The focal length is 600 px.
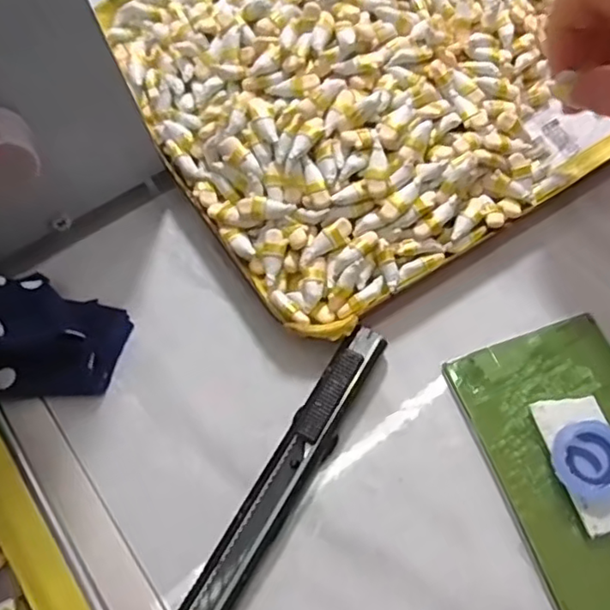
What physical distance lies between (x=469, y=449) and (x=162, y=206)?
6.38 inches

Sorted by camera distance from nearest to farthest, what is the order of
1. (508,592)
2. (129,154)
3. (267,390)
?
(508,592) → (267,390) → (129,154)

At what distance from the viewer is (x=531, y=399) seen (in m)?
0.21

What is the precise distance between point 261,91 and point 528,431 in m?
0.17

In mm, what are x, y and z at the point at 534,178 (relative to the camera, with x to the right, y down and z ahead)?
(98, -54, 241)

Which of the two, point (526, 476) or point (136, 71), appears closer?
point (526, 476)

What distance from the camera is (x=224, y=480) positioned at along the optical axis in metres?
0.22

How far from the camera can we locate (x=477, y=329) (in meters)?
0.23

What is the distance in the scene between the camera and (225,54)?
0.849 feet

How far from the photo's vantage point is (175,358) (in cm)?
23.9

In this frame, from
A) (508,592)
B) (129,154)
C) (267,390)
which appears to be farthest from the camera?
(129,154)

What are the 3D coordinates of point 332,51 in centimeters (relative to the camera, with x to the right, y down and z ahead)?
(1.2, -10.4, 24.3)

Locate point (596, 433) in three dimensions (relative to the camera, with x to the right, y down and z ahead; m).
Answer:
(0.105, 0.046, 0.204)

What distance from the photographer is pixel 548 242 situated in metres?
0.24

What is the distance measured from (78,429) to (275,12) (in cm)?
18.3

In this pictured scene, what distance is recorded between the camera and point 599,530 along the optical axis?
193 mm

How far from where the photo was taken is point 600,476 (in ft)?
0.65

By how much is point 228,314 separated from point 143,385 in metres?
0.04

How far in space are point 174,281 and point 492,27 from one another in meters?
0.18

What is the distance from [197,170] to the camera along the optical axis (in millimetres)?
252

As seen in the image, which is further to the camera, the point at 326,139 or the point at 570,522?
the point at 326,139

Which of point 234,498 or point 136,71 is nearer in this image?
point 234,498
